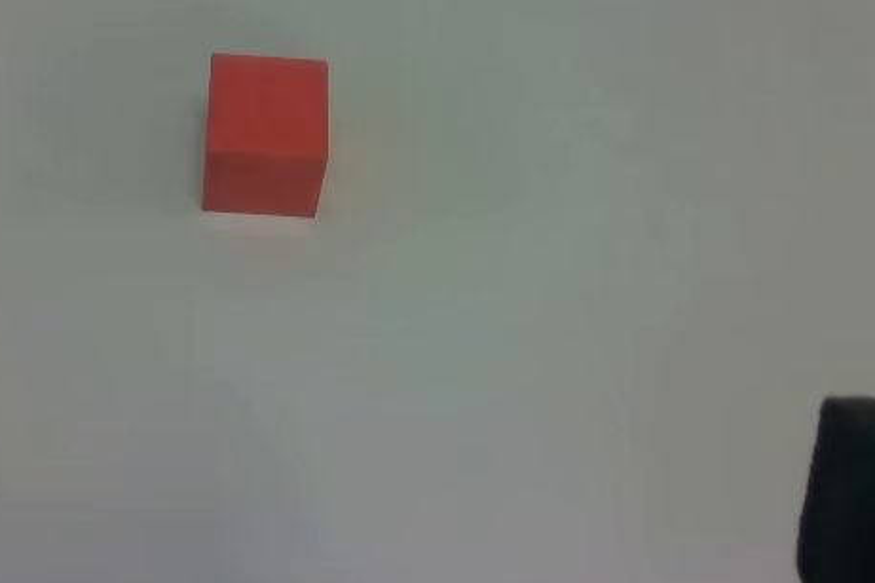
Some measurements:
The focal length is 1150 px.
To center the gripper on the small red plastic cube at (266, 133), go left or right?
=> left
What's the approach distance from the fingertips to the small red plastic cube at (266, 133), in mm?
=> 243
